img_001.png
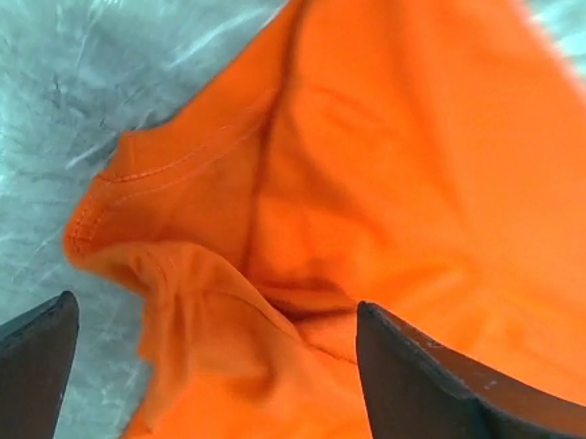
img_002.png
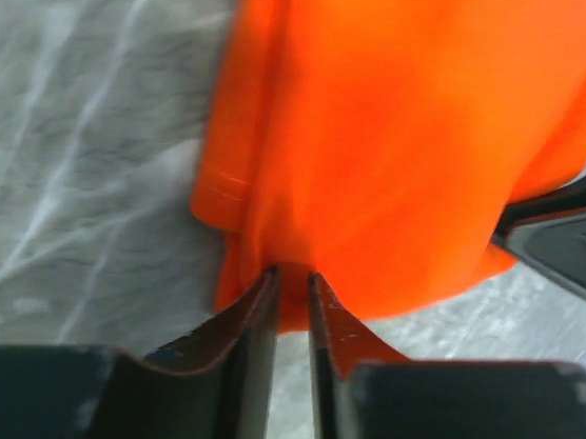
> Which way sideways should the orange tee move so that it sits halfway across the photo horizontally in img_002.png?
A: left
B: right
A: left
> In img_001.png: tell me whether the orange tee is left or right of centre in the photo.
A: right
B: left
A: right
